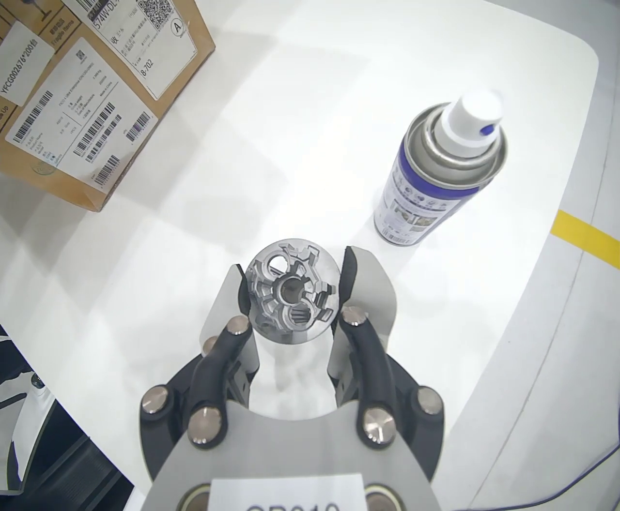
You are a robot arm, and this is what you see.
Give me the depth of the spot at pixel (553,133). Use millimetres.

Around 180 mm

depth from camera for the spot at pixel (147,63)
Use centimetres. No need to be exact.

Around 21 cm

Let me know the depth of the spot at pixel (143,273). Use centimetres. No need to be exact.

Around 22 cm

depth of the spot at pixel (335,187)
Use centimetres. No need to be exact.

Around 20 cm

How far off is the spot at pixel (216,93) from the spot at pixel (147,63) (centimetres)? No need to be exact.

Around 7 cm

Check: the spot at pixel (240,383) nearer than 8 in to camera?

Yes

